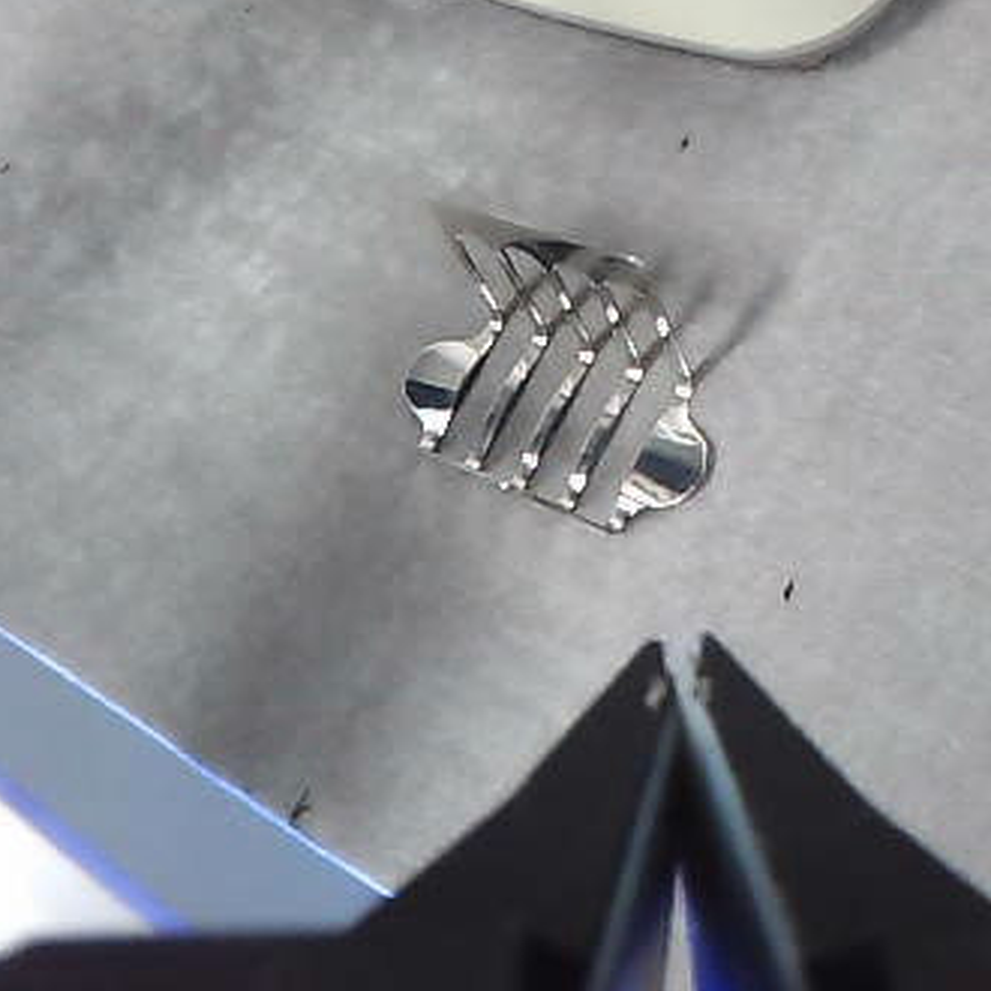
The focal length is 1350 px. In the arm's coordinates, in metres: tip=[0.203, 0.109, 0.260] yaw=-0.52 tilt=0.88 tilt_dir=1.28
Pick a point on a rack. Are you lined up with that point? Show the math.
Rack: pixel (566, 373)
Spot straight below the gripper: (941, 985)
Error right in the picture ≈ -0.105 m
Error up in the picture ≈ 0.184 m
Picture right, in the arm's axes = (cos(yaw), sin(yaw)) = (cos(-0.52), sin(-0.52)) = (0.868, -0.497)
Picture up, in the arm's axes = (-sin(yaw), cos(yaw)) = (0.497, 0.868)
Move = error right · picture right + error up · picture up = -0.105 · (0.868, -0.497) + 0.184 · (0.497, 0.868) = (0.000, 0.212) m
New position = tip + move = (0.203, 0.109) + (0.000, 0.212) = (0.203, 0.321) m
Length of the move = √(0.000² + 0.212²) = 0.212 m
Lined up (within 0.02 m)? 0.212 ≥ 0.02, so no
